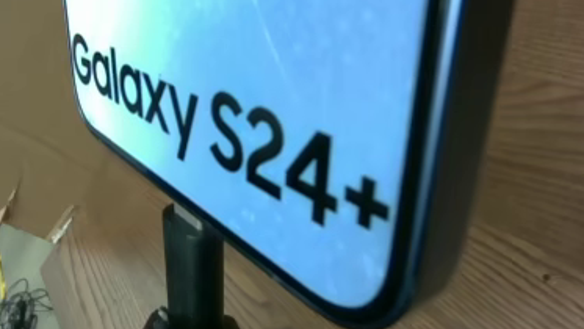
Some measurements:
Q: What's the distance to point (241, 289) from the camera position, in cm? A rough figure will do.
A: About 52 cm.
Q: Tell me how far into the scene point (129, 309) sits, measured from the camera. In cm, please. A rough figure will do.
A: About 62 cm.
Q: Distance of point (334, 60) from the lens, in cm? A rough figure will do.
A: About 4 cm.
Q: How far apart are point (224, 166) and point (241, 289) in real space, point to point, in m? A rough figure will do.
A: About 0.49 m.
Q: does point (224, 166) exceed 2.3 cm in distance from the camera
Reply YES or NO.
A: YES.
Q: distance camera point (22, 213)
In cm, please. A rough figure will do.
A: About 76 cm.
